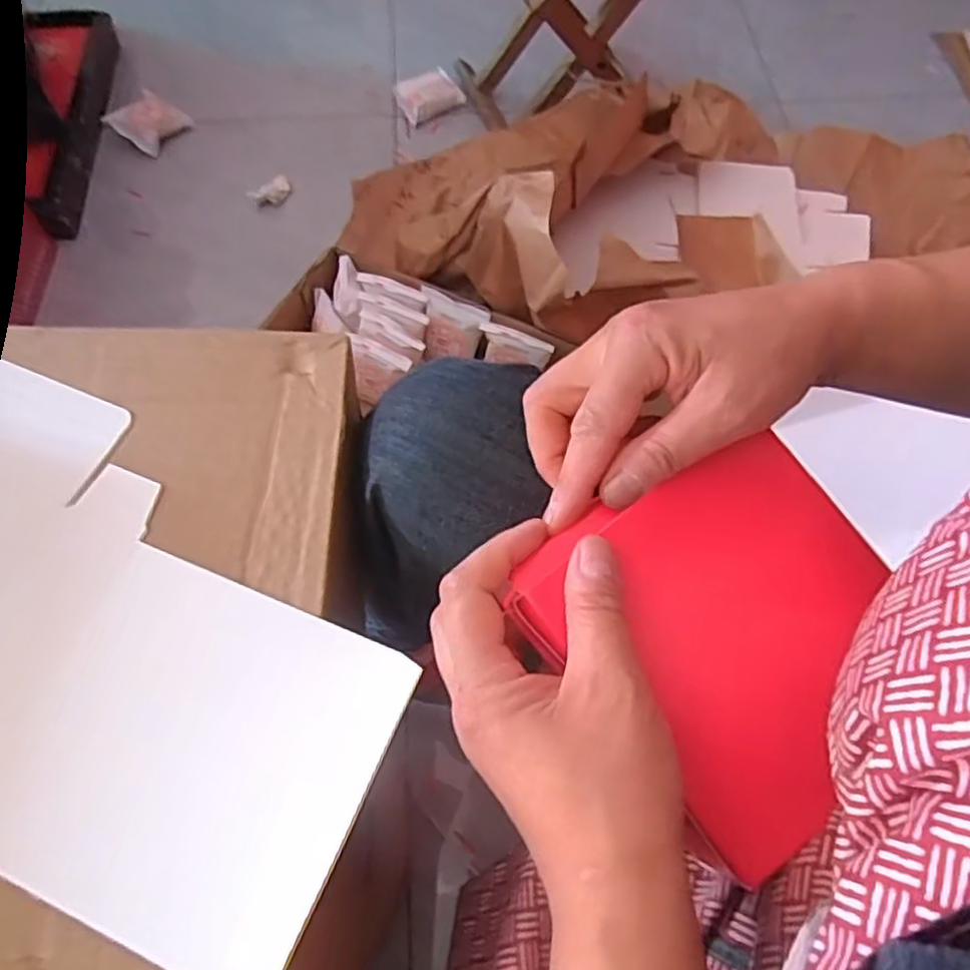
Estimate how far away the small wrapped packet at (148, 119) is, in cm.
104.9
